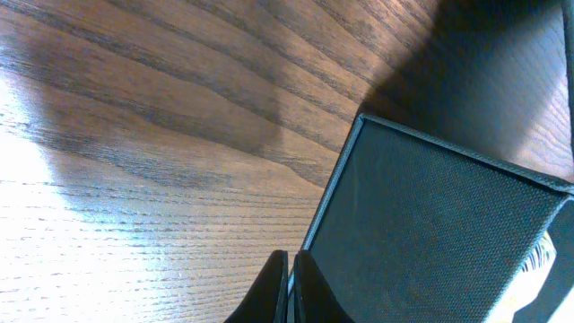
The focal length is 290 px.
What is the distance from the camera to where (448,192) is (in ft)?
0.369

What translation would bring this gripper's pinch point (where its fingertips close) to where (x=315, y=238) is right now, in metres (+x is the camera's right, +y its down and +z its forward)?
(0.015, 0.007, 0.062)

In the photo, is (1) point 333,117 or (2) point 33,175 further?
(1) point 333,117

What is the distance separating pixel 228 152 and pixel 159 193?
2.8cm

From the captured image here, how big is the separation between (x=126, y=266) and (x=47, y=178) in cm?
4.3

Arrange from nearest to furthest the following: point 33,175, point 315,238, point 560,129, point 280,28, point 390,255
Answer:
point 33,175, point 280,28, point 390,255, point 315,238, point 560,129

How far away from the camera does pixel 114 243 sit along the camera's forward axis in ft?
0.334

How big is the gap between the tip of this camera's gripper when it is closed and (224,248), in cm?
4.4

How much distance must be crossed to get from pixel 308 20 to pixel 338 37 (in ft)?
0.053

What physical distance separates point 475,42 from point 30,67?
0.663 ft

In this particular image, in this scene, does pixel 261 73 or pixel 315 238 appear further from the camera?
pixel 315 238

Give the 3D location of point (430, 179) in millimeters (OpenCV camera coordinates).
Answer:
(57, 7, 119)

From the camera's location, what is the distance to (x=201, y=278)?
12.9 cm

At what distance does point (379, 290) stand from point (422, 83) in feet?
0.353

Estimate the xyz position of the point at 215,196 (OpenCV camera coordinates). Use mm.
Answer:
(-29, 14, 116)

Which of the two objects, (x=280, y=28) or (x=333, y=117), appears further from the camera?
(x=333, y=117)

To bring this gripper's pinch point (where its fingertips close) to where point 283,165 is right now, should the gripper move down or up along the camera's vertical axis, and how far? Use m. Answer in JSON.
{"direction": "up", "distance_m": 0.032}

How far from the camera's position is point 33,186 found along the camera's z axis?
0.271 feet

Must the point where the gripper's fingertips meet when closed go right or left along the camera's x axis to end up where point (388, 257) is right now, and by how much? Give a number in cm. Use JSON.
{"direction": "right", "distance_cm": 4.5}

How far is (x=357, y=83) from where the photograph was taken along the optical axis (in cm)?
13.2

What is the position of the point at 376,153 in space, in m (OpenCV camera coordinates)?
(0.041, -0.004, 0.137)

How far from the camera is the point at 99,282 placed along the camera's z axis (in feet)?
0.343

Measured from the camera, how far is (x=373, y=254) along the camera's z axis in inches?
5.35

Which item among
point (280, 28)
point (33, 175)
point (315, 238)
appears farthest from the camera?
point (315, 238)

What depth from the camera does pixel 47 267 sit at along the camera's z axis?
9.3 cm

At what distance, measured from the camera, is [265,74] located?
0.107m

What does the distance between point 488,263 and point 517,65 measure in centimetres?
17.0
